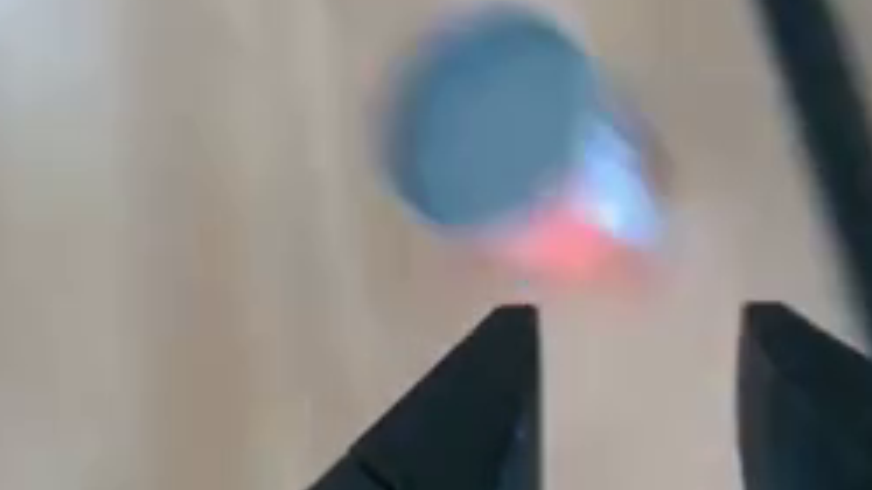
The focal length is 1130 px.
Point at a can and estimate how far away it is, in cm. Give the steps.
Pixel: (516, 152)
Edges: (416, 49), (629, 261)
Size in pixels = √((629 − 416)² + (261 − 49)²) = 301 px
True size ≈ 8.7 cm
Depth = focal length × true size / size in pixels = 1130 × 8.7 / 301 = 32.7 cm
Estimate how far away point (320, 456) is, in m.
0.36
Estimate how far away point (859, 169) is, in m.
0.30
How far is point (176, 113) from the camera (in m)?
0.43
